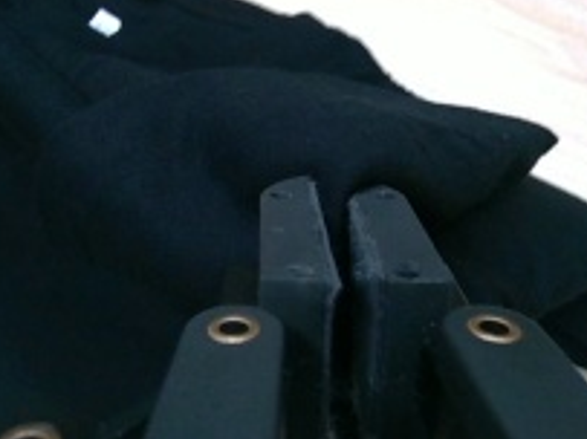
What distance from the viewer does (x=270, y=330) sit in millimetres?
73

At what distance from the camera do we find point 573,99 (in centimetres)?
27.9

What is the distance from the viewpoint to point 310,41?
293 millimetres

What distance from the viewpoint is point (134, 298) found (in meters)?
0.237

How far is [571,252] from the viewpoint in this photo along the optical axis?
0.212 m

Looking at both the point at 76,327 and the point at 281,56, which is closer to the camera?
the point at 76,327

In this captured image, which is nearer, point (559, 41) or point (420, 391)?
point (420, 391)

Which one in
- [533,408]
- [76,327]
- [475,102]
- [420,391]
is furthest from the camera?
[475,102]

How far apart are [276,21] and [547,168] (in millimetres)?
143

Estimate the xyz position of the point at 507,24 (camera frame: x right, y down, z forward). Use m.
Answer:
(0.105, -0.096, 0.307)

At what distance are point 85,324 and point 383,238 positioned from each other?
17.2cm

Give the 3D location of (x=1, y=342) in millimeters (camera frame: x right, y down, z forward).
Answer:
(-109, 46, 233)

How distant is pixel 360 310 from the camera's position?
0.285ft

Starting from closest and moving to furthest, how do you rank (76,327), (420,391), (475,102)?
1. (420,391)
2. (76,327)
3. (475,102)

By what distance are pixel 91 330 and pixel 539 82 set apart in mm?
220

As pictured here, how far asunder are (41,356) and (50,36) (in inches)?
6.25

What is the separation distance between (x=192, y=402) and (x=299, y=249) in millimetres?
33

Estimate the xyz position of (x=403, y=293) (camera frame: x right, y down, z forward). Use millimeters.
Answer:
(14, 9, 80)

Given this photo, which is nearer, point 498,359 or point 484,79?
point 498,359

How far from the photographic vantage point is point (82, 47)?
0.295 meters

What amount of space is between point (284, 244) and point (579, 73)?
0.245 meters

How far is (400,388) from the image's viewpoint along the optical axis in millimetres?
84

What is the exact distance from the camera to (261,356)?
2.69 inches
